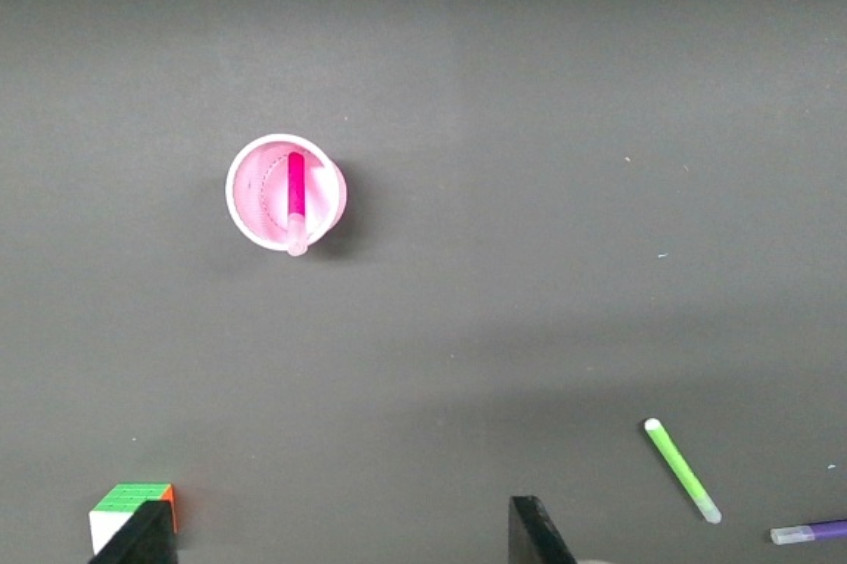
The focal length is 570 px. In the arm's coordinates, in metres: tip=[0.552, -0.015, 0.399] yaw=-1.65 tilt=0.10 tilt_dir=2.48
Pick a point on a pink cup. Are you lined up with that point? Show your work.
Pink cup: pixel (255, 187)
Spot straight below the gripper: (392, 312)
Error right in the image ≈ -0.119 m
Error up in the image ≈ 0.121 m
Image right, in the arm's axes = (cos(yaw), sin(yaw)) = (cos(-1.65), sin(-1.65)) = (-0.079, -0.997)
Image up, in the arm's axes = (-sin(yaw), cos(yaw)) = (0.997, -0.079)
Move = error right · image right + error up · image up = -0.119 · (-0.079, -0.997) + 0.121 · (0.997, -0.079) = (0.130, 0.109) m
New position = tip + move = (0.552, -0.015) + (0.130, 0.109) = (0.682, 0.094) m
Length of the move = √(0.130² + 0.109²) = 0.170 m
Lined up (within 0.02 m)? 0.170 ≥ 0.02, so no
